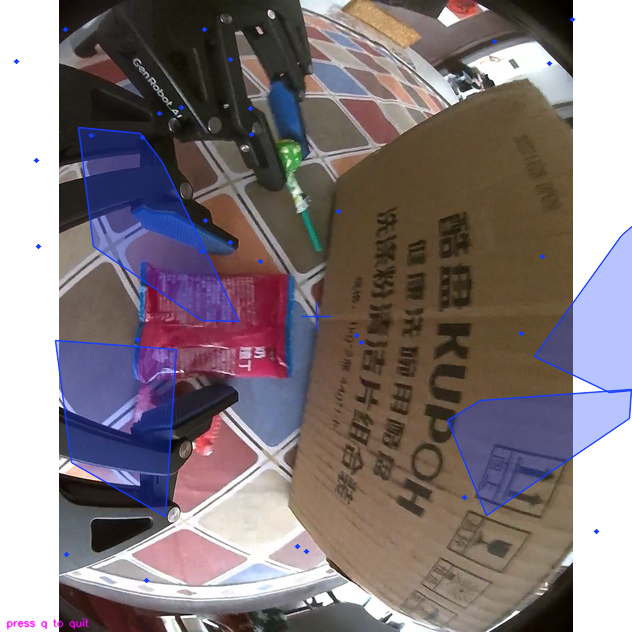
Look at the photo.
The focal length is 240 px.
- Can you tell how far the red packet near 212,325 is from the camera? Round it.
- 4 inches
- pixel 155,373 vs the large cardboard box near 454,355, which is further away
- Pixel 155,373
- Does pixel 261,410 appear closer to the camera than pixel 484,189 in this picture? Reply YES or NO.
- NO
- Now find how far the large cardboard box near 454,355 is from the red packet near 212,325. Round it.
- 4 inches
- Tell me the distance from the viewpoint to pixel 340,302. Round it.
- 5 inches
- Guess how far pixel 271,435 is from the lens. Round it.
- 5 inches
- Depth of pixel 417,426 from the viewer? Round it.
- 3 inches
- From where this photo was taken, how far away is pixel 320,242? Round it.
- 6 inches
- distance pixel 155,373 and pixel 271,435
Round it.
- 3 inches
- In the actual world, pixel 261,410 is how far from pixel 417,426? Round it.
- 3 inches
